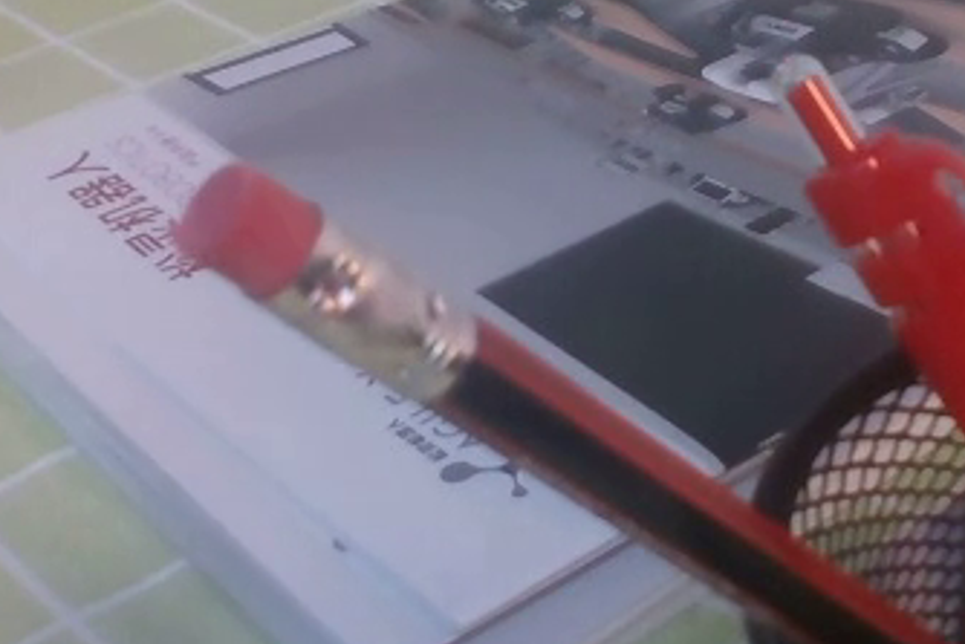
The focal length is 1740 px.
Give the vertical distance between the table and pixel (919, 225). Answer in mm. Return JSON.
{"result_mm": 116}
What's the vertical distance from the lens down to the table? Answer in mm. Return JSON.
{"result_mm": 207}
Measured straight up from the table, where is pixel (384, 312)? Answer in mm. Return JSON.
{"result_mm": 142}
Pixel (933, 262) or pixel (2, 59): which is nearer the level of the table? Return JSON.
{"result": "pixel (2, 59)"}
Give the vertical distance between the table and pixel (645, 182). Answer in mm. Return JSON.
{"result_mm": 27}
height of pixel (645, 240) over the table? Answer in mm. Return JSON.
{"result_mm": 28}
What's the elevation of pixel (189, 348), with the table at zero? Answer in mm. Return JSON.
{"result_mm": 26}
